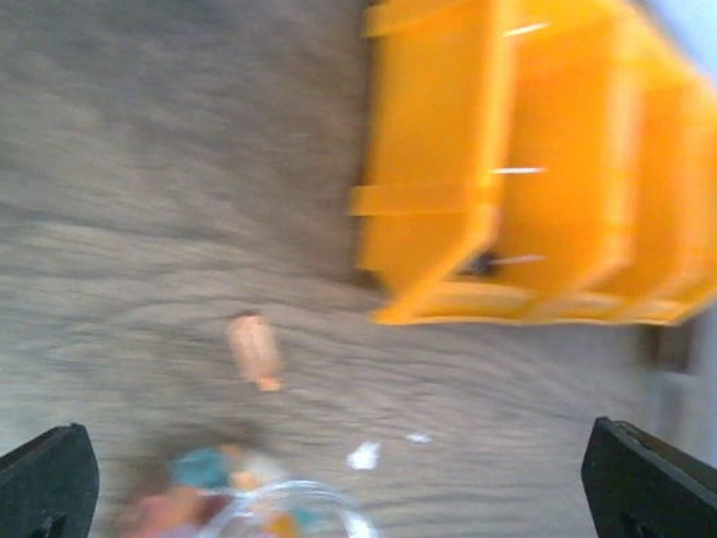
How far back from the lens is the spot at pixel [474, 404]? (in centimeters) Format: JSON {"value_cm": 34.3}
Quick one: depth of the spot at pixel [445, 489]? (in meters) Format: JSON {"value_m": 0.328}
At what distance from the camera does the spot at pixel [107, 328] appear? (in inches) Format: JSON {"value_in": 7.4}
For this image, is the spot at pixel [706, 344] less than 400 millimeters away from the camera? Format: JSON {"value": false}
